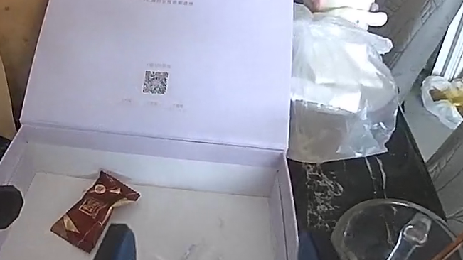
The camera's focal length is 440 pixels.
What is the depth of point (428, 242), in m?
0.240
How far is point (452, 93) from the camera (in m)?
1.899
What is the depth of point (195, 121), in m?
0.352
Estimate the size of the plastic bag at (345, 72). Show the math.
Physical size ~ 13.6 cm
Edges: (342, 158), (348, 20)
Size in pixels = sqrt((348 - 342)**2 + (158 - 20)**2) = 138 px
